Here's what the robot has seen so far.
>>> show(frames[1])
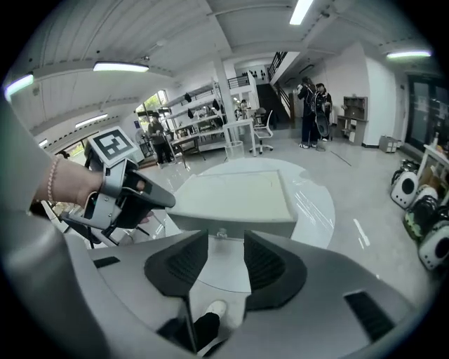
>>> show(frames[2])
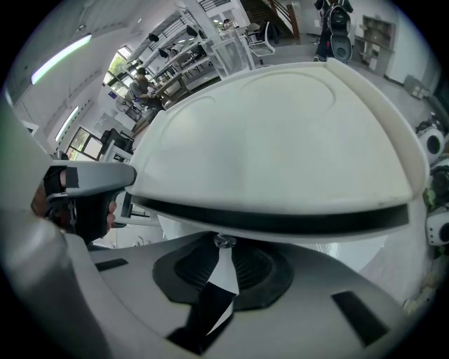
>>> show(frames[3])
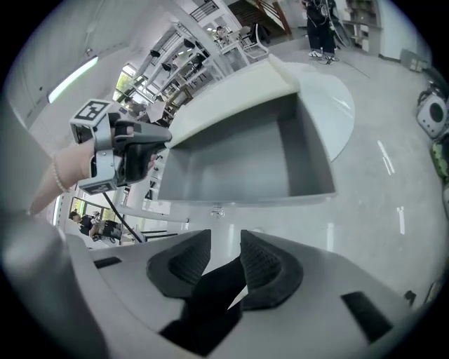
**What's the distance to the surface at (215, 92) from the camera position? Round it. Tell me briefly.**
18 cm or so.

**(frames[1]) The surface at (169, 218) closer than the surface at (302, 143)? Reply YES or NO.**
YES

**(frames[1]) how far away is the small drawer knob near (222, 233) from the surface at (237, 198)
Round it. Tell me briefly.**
Approximately 7 cm.

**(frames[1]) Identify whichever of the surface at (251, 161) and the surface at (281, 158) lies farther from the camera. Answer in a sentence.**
It would be the surface at (281, 158).

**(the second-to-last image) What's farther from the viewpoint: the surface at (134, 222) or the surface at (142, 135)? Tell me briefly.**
The surface at (142, 135).

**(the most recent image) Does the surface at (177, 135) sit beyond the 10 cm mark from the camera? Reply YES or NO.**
YES

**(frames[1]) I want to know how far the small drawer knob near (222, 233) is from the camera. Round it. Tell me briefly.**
Approximately 18 cm.

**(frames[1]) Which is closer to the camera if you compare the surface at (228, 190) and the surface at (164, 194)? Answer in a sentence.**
It looks like the surface at (164, 194) is nearer.

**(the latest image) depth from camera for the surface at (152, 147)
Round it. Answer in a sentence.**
It's about 18 cm away.

